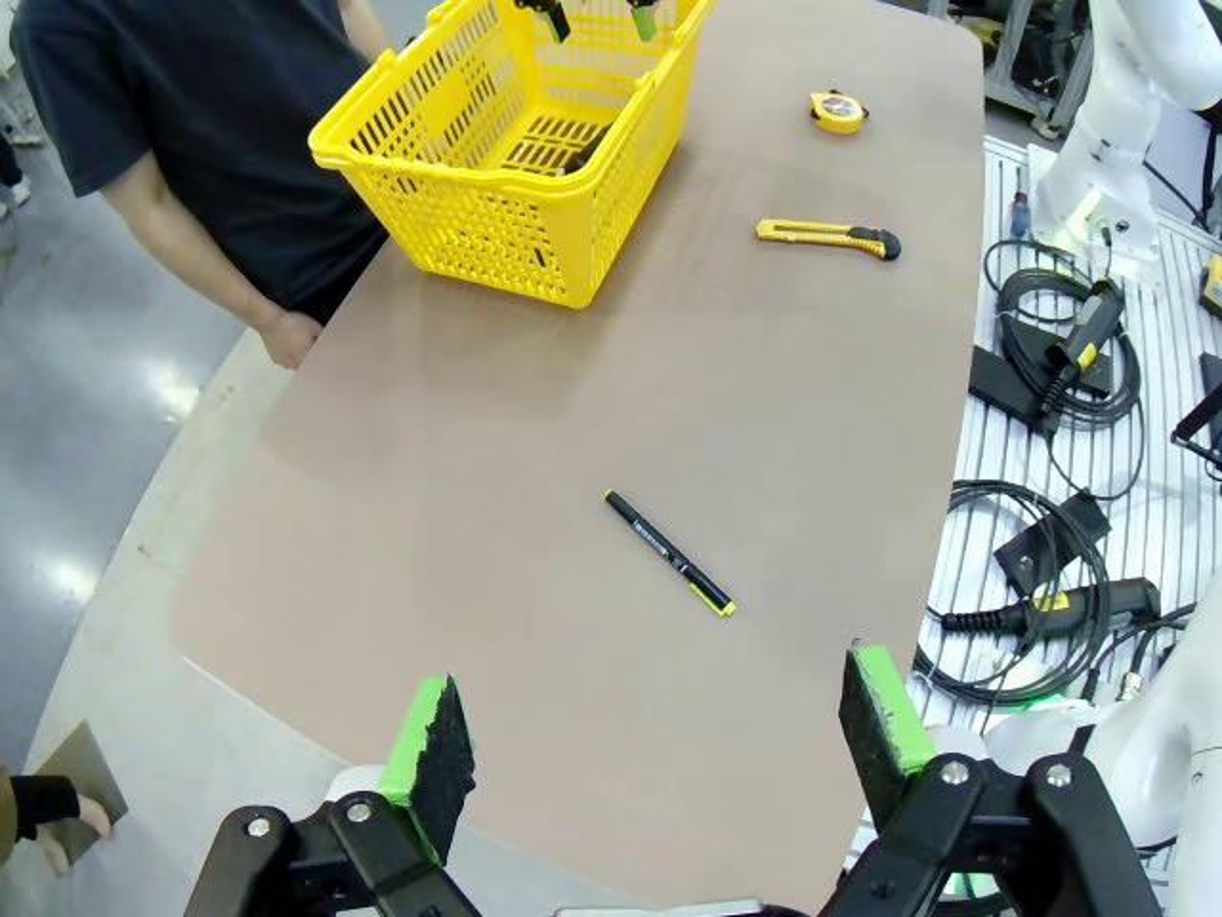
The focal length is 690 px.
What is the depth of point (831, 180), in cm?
67.5
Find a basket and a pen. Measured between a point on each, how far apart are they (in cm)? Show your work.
Basket: pixel (461, 132), depth ≈ 65.2 cm
Pen: pixel (652, 535), depth ≈ 51.9 cm
Difference in the image plane ≈ 43.9 cm
Depth difference = 65.2 − 51.9 = 13.3 cm
Straight-line distance = √(difference in the image plane² + depth difference²) = √(43.9² + 13.3²) = 45.9 cm
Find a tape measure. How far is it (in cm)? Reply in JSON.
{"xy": [837, 113], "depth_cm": 69.9}
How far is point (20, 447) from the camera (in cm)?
177.7
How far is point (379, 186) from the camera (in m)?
0.504
